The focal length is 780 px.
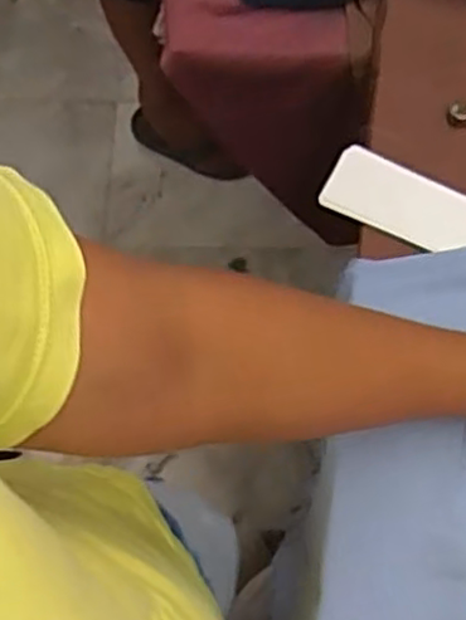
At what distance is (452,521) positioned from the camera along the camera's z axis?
43.8 cm

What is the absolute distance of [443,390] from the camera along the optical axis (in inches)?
15.90

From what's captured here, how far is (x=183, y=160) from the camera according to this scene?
1656 mm

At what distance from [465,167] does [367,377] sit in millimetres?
252

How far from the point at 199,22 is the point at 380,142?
0.531 ft

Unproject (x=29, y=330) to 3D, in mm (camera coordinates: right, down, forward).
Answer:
(-57, 7, 238)

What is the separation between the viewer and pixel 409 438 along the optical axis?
459 mm

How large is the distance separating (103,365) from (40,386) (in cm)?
2.4

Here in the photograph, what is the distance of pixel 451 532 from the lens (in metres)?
0.436

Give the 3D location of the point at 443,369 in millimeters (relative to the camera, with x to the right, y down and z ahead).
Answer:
(110, 31, 398)

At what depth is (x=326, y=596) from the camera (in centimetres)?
43.7

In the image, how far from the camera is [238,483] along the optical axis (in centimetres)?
128.4

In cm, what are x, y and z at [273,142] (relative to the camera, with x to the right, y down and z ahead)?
(4.0, -14.5, 73.2)

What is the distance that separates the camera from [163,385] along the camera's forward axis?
0.304 m

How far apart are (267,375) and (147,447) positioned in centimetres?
6.0

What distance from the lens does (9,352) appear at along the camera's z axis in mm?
234
